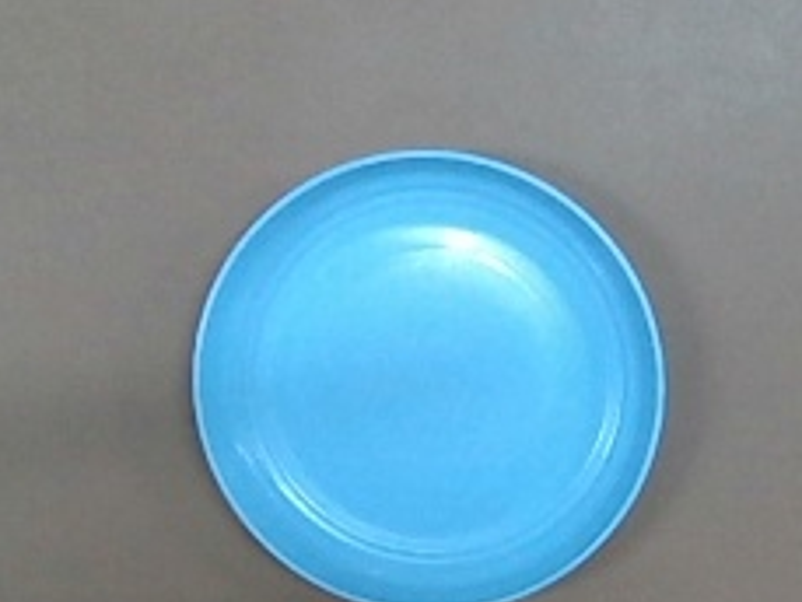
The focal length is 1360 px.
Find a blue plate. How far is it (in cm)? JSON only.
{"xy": [429, 369], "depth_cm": 58.7}
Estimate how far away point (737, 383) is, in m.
0.596
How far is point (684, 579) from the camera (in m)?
0.616
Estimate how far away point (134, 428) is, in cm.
59.6
